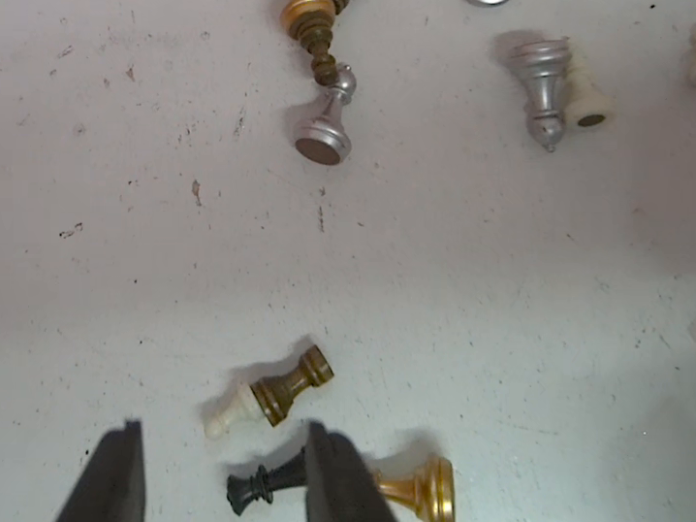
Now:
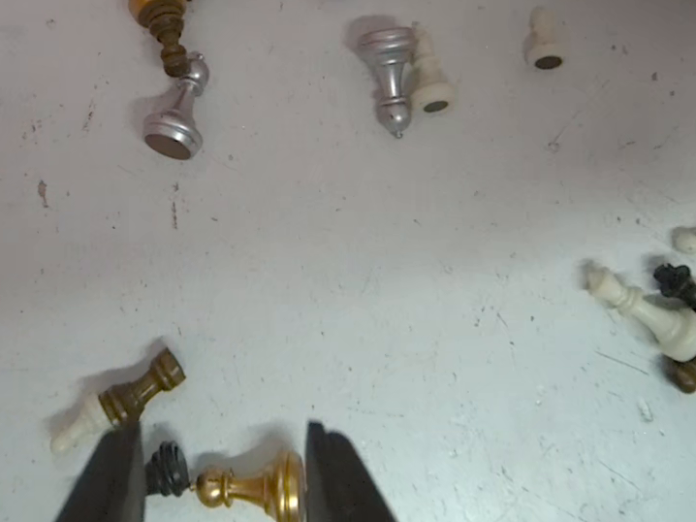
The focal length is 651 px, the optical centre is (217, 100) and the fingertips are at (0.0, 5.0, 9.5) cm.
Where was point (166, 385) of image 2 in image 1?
[315, 381]
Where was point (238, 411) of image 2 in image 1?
[385, 414]
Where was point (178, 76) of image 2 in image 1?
[328, 85]
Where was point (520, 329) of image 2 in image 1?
[685, 354]
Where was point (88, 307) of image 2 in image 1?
[238, 301]
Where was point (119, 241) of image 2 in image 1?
[268, 240]
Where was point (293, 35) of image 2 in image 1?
[439, 48]
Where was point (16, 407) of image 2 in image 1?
[171, 391]
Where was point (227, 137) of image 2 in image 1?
[373, 145]
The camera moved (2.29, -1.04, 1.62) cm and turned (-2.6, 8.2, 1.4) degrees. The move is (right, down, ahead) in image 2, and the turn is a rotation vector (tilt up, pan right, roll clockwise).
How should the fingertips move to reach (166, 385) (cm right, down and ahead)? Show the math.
Same point in image 1: (315, 381)
Lens distortion: small
With the camera's turn undone = (315, 381) rotated by (2.6, -8.2, -1.4) degrees = (226, 342)
Parallax in x = 226 - 166 = 60 px
Pixels from centre = 226 - 217 = 9 px
Depth = (focal length * move right - pixels from centre * move ahead) / parallax = (651 * 2.29 - 9 * 1.62) / 60 = (1490.79 - 14.58) / 60 = 1476.21 / 60 = 24.6 cm
Right of the camera: about -1.9 cm
Down from the camera: about 10.1 cm
From the fingertips = (right, down, depth) - fingertips = (-1.9, 10.1, 24.6) - (0.0, 5.0, 9.5) = (-1.9, 5.1, 15.1) cm
If I closed now, would that point be between the fingertips? no
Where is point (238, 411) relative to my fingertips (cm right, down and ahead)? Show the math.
Same point in image 1: (385, 414)
Lens distortion: small
With the camera's turn undone = (385, 414) rotated by (2.6, -8.2, -1.4) degrees = (293, 368)
Parallax in x = 293 - 238 = 55 px
Pixels from centre = 293 - 217 = 76 px
Depth = (focal length * move right - pixels from centre * move ahead) / parallax = (651 * 2.29 - 76 * 1.62) / 55 = (1490.79 - 123.12) / 55 = 1367.67 / 55 = 24.9 cm
Right of the camera: about 0.8 cm
Down from the camera: about 11.1 cm
From the fingertips = (right, down, depth) - fingertips = (0.8, 11.1, 24.9) - (0.0, 5.0, 9.5) = (0.8, 6.1, 15.4) cm
If I closed now, would that point be between the fingertips? no
